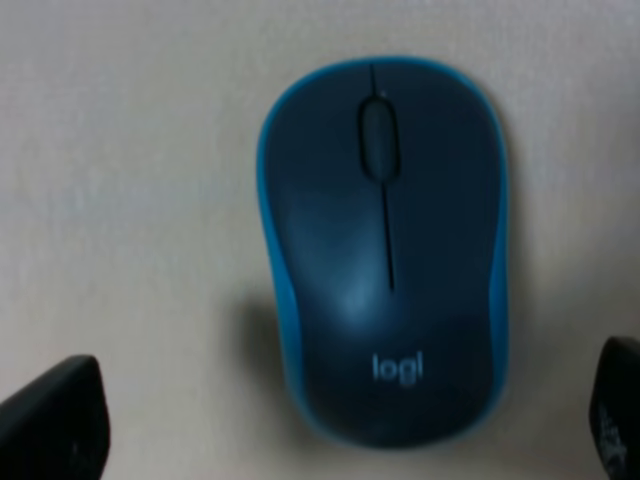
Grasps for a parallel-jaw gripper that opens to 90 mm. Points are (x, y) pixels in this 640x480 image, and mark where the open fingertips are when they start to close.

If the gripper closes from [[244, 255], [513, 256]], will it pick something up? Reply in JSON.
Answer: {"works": true}

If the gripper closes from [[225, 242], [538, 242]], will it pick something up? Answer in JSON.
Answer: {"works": true}

